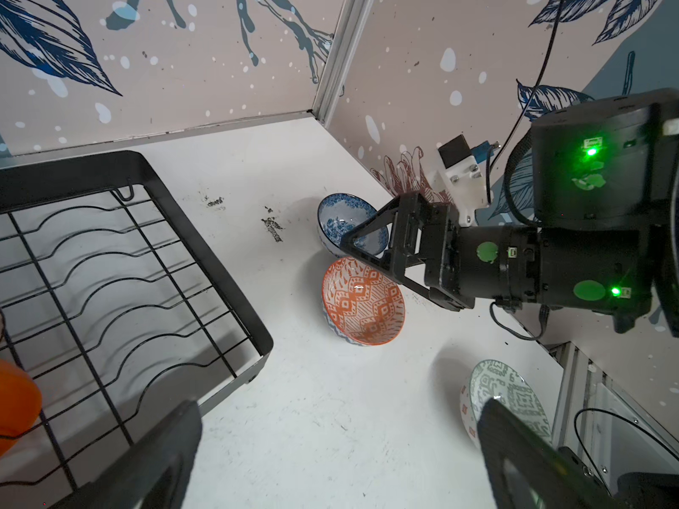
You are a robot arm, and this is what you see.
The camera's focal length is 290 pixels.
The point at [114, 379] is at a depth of 25.4 centimeters.
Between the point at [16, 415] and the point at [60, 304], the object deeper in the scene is the point at [60, 304].
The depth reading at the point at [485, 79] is 48.4 centimeters.
